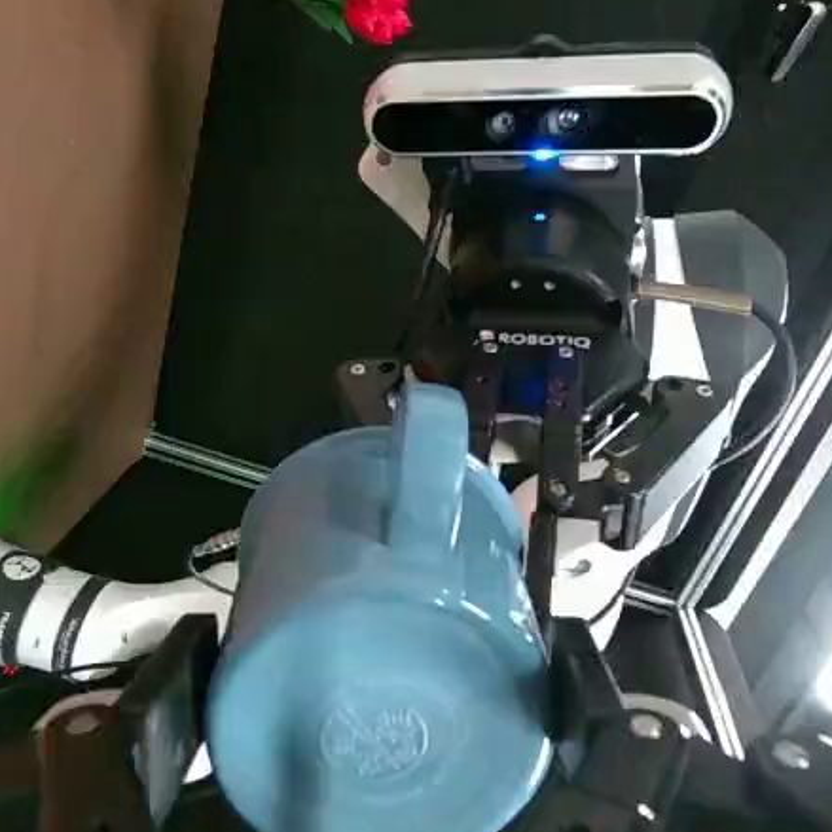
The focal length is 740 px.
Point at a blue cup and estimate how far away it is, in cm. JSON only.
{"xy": [378, 692], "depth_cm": 12.0}
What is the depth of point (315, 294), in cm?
133.4
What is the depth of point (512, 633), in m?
0.122
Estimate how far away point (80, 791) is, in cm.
8.1
